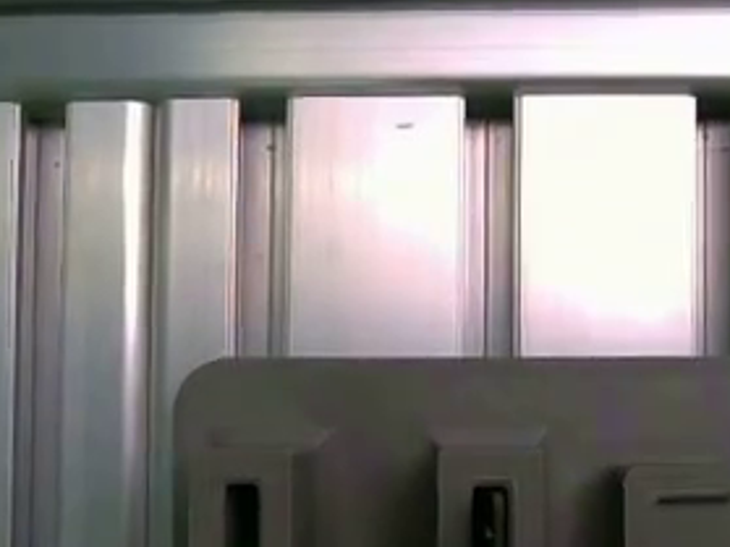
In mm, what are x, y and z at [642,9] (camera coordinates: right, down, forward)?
(47, -44, 179)

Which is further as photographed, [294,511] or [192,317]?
[192,317]

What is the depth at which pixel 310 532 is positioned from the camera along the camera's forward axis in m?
0.158

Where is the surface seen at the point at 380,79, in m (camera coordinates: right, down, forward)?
(0.003, -0.032, 0.179)

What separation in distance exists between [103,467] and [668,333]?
9.8 cm

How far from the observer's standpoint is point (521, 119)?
0.178 meters

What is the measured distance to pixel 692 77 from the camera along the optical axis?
0.177m

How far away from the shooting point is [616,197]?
0.574ft

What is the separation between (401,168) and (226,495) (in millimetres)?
64

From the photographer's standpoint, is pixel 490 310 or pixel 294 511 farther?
pixel 490 310

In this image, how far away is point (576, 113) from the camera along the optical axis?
177 millimetres

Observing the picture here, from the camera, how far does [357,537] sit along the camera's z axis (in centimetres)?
16.5

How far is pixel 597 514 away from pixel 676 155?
0.061 m

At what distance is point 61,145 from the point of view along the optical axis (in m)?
0.183

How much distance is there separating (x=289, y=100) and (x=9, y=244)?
5.4 centimetres

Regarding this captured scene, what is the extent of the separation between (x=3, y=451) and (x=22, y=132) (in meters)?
0.055

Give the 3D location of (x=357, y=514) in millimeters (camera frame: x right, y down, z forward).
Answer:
(-1, 39, 165)

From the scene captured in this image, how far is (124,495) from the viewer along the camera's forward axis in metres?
0.174

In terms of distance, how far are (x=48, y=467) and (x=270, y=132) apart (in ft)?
0.226

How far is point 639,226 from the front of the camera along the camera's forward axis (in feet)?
0.571

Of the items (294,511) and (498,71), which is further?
(498,71)
